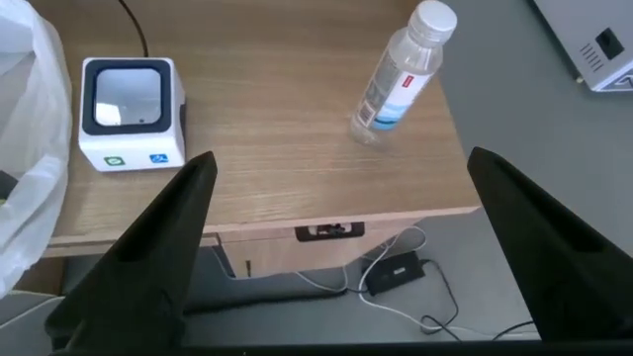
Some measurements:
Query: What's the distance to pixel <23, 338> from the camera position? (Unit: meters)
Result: 0.861 meters
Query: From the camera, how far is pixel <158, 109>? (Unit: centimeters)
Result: 32.7 centimeters
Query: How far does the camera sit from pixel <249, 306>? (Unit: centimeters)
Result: 99.6 centimeters
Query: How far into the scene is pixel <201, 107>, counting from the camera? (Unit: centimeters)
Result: 39.2 centimeters
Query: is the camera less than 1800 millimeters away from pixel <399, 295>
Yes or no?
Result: yes
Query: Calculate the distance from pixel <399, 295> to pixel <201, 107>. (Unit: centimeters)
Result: 96.4 centimeters
